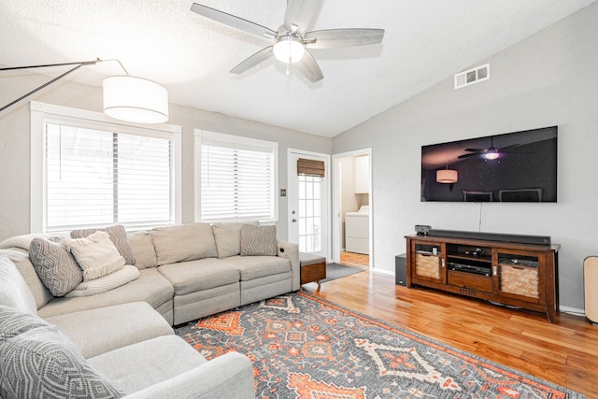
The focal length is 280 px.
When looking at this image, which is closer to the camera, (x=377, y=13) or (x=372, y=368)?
(x=372, y=368)

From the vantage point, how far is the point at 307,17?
168 centimetres

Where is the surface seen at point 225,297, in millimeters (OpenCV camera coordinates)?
(-751, 1004, 2873)

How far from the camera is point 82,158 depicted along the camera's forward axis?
9.73ft

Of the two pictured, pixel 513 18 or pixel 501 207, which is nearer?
pixel 513 18

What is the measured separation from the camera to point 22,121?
8.58 feet

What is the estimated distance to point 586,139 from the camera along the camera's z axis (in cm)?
282

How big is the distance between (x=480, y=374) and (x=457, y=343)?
41cm

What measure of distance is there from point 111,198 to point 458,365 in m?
3.63

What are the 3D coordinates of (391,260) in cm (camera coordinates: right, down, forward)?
(145, 96, 443)

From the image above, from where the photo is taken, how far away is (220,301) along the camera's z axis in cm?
284

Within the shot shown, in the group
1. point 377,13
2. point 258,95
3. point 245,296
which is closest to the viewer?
point 377,13

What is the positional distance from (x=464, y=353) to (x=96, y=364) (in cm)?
239

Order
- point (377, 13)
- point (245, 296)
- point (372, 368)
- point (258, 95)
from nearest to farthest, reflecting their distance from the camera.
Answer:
point (372, 368) < point (377, 13) < point (245, 296) < point (258, 95)

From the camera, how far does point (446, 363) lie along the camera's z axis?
203 centimetres

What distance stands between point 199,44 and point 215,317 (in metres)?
2.63

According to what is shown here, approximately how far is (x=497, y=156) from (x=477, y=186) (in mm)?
403

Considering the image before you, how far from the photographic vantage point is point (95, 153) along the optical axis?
10.0 feet

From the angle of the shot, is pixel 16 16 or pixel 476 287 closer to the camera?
pixel 16 16

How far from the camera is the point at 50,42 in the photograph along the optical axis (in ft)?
7.67

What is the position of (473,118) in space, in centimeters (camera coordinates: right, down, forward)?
(222, -104, 358)

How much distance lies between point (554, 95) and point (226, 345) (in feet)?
13.4

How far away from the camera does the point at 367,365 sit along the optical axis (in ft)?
6.56
